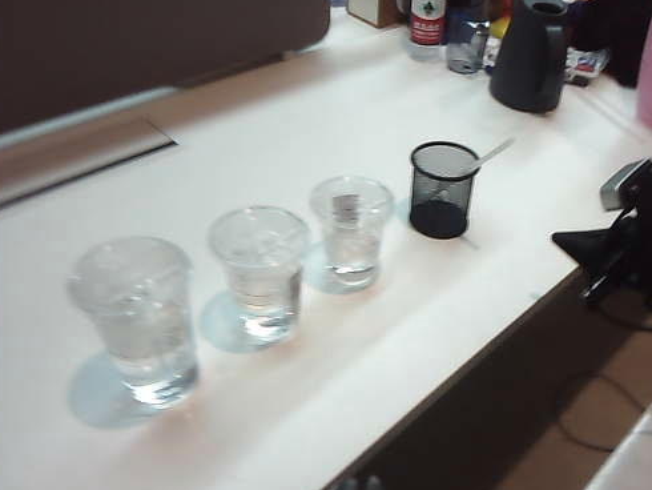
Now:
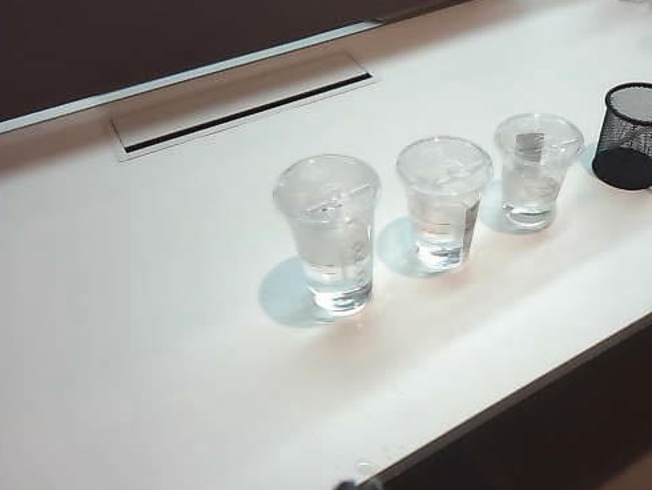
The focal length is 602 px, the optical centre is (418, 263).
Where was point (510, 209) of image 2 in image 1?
[335, 270]
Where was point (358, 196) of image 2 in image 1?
[166, 280]
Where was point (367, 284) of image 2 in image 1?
[191, 369]
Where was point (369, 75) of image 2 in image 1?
[173, 142]
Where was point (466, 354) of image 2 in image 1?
[306, 426]
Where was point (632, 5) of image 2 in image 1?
[428, 66]
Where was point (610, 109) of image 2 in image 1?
[416, 168]
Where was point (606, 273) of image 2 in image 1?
[433, 321]
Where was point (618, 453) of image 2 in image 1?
[475, 484]
